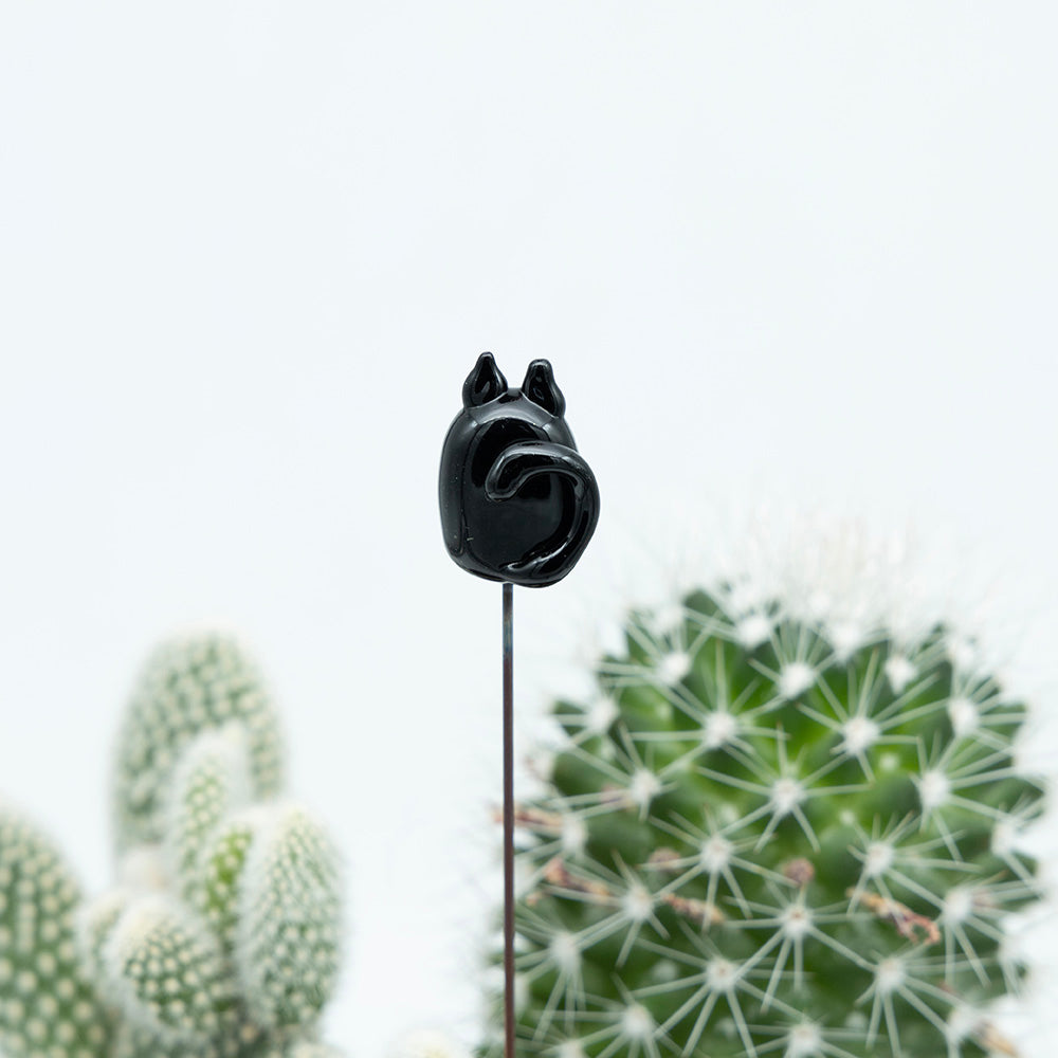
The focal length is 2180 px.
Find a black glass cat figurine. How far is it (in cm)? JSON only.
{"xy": [515, 479], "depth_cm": 17.3}
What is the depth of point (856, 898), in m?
0.199
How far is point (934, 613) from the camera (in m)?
0.215
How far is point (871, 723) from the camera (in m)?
0.203
